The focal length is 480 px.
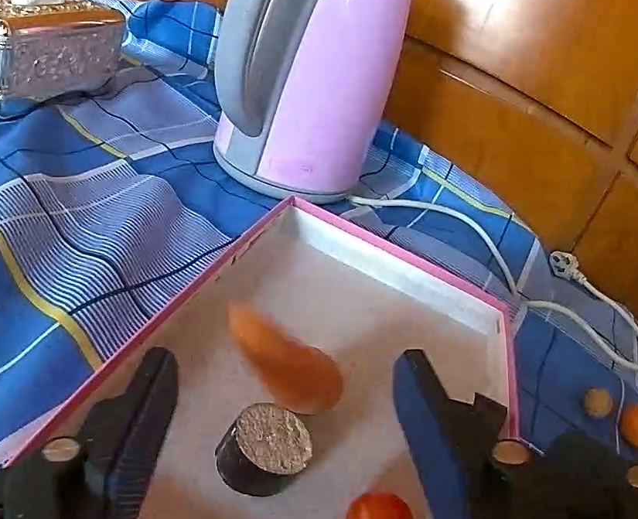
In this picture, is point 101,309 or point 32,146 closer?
point 101,309

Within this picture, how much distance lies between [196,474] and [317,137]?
0.280m

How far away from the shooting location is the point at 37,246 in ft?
0.806

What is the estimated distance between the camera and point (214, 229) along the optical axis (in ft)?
1.108

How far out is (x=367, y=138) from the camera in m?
0.417

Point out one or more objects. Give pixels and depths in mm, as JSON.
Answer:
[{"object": "carrot", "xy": [286, 368], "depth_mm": 204}]

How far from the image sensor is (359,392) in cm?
25.5

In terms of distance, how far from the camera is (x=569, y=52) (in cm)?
44.7

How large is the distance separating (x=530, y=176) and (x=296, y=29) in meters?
0.342

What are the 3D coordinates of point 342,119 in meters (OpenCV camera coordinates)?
(0.020, -0.114, 0.379)

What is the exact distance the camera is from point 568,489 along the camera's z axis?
6.9 cm

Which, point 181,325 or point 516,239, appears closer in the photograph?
point 181,325

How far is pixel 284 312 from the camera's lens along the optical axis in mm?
286

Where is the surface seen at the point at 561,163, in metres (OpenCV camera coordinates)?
(0.288, -0.108, 0.502)

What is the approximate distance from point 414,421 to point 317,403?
4.44 inches

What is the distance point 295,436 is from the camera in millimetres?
185

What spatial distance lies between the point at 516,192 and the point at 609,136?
137 millimetres
